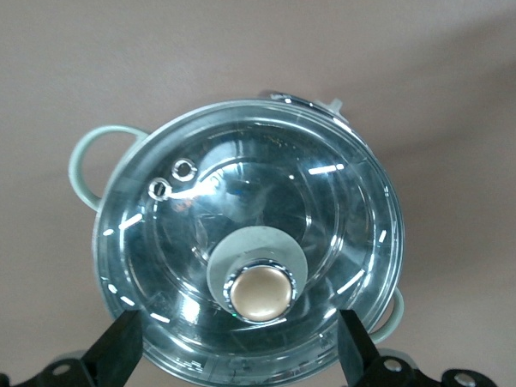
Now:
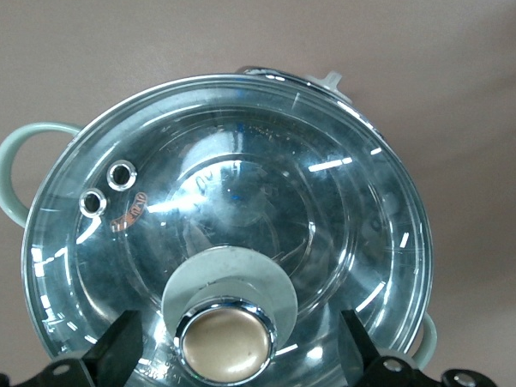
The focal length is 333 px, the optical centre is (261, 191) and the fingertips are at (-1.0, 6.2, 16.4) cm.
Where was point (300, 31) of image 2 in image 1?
[306, 56]
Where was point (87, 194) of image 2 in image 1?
[156, 182]
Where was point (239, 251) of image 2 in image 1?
[269, 229]
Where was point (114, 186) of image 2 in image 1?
[177, 177]
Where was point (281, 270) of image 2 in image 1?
[298, 245]
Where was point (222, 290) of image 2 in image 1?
[259, 254]
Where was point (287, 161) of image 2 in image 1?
[292, 165]
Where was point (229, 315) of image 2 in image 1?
[265, 272]
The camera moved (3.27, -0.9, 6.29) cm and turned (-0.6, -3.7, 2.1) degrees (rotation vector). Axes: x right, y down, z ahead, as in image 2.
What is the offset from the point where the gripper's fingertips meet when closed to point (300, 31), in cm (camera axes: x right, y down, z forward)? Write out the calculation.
Same point in image 1: (306, 56)
Lens distortion: small
With the camera's turn undone = (306, 56) rotated by (0.6, 3.7, -2.1) degrees = (323, 49)
Parallax in x = 323 - 300 = 23 px
Pixels from centre = 323 - 261 = 62 px
Depth = (focal length × move right - pixels from centre × move ahead) / parallax = (333 × 3.27 - 62 × 6.29) / 23 = (1088.91 - 389.98) / 23 = 698.93 / 23 = 30.4 cm
Right of the camera = (x - centre x) × depth / focal length = (300 - 261) × 30.4 / 333 = 3.6 cm
Down from the camera = (y - centre y) × depth / focal length = (31 - 191) × 30.4 / 333 = -14.6 cm
From the fingertips = (right, down, depth) - fingertips = (3.6, -14.6, 30.4) - (-1.0, 6.2, 16.4) = (4.6, -20.8, 14.0) cm
Would closing now pinch that exact spot? no
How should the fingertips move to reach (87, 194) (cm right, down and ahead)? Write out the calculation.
Same point in image 1: (156, 182)
Lens distortion: small
With the camera's turn undone = (156, 182) rotated by (0.6, 3.7, -2.1) degrees = (179, 182)
Parallax in x = 179 - 87 = 92 px
Pixels from centre = 179 - 261 = -82 px
Depth = (focal length × move right - pixels from centre × move ahead) / parallax = (333 × 3.27 - (-82) × 6.29) / 92 = (1088.91 - (-515.78)) / 92 = 1604.69 / 92 = 17.4 cm
Right of the camera = (x - centre x) × depth / focal length = (87 - 261) × 17.4 / 333 = -9.1 cm
Down from the camera = (y - centre y) × depth / focal length = (194 - 191) × 17.4 / 333 = 0.2 cm
From the fingertips = (right, down, depth) - fingertips = (-9.1, 0.2, 17.4) - (-1.0, 6.2, 16.4) = (-8.1, -6.0, 1.0) cm
Would closing now pinch that exact spot? no
